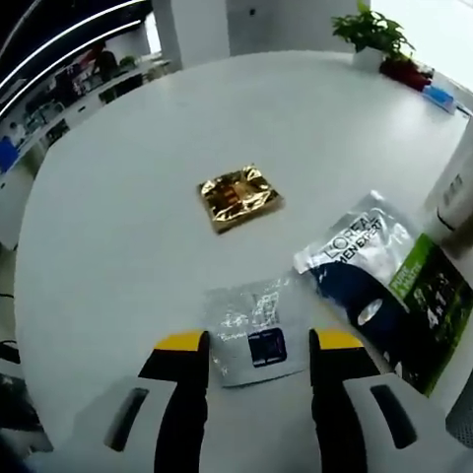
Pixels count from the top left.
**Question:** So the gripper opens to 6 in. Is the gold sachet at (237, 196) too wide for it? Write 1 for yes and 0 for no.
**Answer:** 0

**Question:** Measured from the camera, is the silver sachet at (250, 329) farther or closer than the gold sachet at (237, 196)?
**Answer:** closer

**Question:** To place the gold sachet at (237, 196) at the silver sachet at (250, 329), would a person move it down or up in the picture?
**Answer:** down

